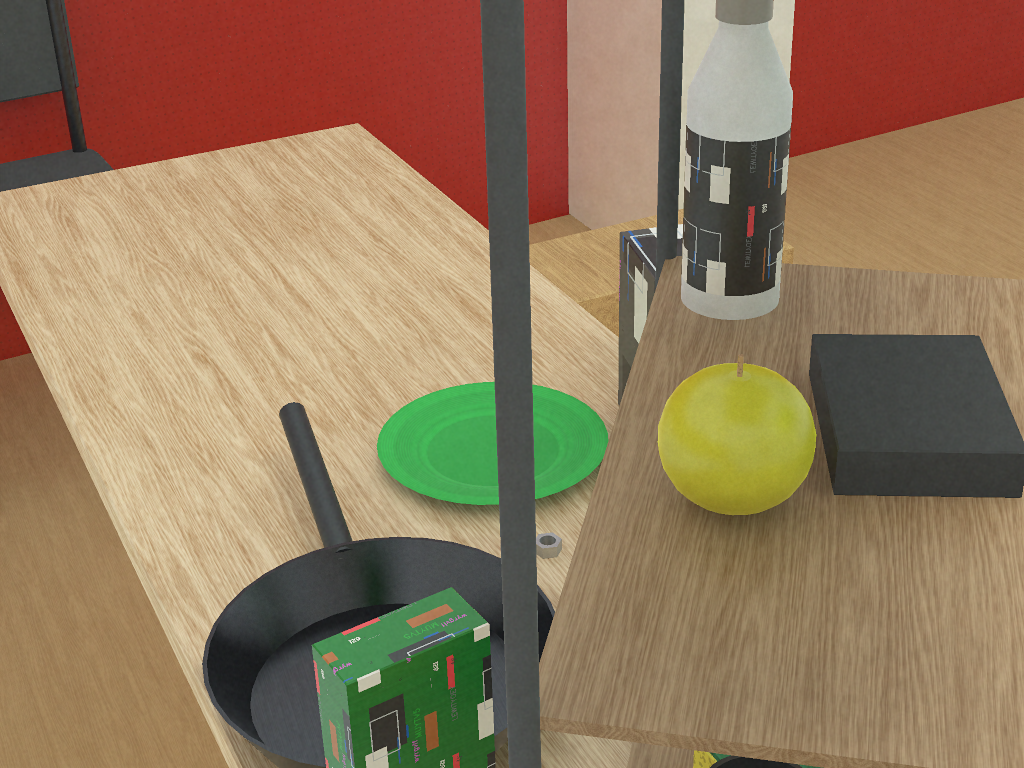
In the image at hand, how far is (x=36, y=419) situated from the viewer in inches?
117.10

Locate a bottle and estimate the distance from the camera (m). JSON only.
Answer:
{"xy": [736, 168], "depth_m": 0.811}

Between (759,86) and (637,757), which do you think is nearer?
(759,86)

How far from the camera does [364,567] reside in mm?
1118

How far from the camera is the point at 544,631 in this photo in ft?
3.411

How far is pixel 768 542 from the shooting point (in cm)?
67.2

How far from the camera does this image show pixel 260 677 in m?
1.052

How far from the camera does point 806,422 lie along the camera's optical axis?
0.667m

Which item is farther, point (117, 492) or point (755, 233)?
point (117, 492)

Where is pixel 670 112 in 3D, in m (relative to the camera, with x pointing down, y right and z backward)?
(-0.158, 0.092, -0.880)

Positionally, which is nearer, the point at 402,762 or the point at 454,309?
the point at 402,762

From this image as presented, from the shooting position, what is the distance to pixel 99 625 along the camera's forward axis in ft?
7.916

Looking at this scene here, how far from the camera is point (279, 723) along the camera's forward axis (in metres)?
1.011

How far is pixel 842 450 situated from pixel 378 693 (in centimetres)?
27.9

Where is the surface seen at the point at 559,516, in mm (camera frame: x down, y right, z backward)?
(106, 38, -1218)

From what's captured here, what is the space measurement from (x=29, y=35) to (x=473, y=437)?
6.125 ft

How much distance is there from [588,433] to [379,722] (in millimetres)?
532

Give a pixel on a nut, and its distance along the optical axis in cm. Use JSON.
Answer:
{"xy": [548, 545], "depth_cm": 116.7}

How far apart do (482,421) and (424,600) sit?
508 millimetres
